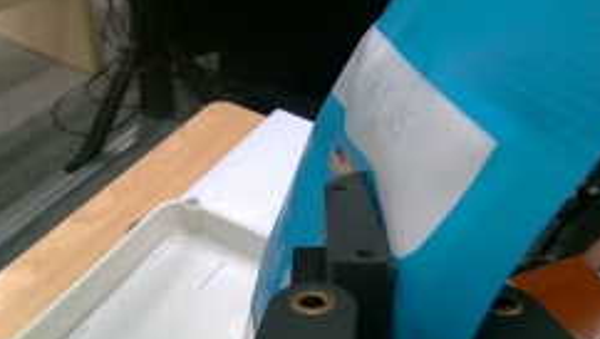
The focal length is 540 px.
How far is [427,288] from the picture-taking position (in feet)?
0.249

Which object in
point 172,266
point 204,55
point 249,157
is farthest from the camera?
point 204,55

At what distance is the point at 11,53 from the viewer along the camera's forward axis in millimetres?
2008

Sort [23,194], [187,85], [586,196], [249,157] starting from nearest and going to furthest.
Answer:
[586,196], [249,157], [23,194], [187,85]

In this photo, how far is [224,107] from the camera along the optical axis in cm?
73.4

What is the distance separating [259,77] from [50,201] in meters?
0.660

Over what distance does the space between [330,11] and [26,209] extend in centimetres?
93.5

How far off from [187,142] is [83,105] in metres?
1.286

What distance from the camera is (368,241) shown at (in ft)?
0.280

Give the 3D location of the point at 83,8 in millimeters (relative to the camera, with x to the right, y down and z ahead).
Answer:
(-713, -529, 1827)

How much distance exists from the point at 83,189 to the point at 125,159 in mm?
159

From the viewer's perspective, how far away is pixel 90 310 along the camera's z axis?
443 millimetres

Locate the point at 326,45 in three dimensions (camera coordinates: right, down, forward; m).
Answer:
(0.064, -0.298, 1.322)

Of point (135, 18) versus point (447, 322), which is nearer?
point (447, 322)

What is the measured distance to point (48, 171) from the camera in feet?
5.075

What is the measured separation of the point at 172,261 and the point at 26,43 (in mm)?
1896

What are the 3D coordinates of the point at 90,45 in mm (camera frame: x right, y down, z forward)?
(-721, -425, 1904)

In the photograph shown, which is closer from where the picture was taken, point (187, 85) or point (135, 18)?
point (135, 18)

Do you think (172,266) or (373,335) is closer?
(373,335)

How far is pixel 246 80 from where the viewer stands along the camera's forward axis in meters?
1.583

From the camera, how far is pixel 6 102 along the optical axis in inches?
69.78

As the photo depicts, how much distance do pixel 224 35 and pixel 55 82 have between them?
2.353 feet

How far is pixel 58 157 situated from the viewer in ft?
5.248
